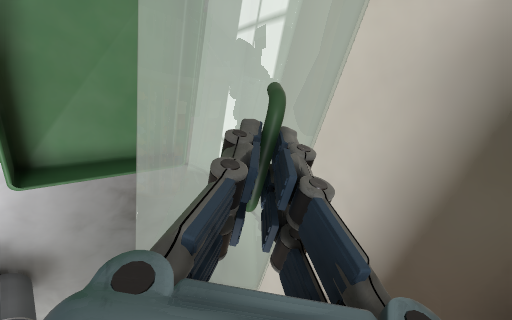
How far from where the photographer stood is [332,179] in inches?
15.33

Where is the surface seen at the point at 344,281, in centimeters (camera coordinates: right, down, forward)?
(2.5, 3.5, 6.9)

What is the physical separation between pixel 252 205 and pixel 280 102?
7.0 centimetres

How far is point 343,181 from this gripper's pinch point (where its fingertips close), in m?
0.263

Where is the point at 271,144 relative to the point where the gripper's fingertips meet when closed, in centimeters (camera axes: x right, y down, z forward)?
(0.6, -1.4, -0.9)

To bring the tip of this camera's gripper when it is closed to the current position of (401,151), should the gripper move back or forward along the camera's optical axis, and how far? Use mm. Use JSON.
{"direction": "forward", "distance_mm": 148}

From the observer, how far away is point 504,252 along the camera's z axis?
0.798ft

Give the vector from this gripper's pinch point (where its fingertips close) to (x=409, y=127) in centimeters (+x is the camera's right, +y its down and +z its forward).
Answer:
(17.8, -4.4, 13.5)

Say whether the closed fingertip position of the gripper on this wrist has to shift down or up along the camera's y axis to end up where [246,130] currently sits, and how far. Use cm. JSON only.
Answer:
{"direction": "up", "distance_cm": 2.2}

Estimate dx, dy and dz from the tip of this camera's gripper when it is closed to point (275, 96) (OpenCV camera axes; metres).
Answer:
(0.008, -0.041, -0.014)

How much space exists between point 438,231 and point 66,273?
633 mm

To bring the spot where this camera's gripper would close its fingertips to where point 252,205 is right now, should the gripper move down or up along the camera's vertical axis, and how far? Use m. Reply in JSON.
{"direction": "down", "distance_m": 0.025}

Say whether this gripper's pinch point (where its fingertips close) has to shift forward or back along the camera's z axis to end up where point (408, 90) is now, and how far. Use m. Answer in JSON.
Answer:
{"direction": "forward", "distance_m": 0.127}

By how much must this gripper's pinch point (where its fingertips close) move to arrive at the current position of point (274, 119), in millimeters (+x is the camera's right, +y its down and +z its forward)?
(7, -28, -16)

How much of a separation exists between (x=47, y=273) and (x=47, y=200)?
16.8 centimetres

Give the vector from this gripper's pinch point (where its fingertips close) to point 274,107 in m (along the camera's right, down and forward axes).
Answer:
(0.007, -0.034, -0.016)

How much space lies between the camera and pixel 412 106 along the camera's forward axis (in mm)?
277

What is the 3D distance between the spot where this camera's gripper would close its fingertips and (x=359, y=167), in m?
0.246

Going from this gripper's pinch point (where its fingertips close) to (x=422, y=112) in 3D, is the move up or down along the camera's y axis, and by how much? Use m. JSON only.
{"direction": "up", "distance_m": 0.059}

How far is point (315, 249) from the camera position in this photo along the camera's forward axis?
86 mm
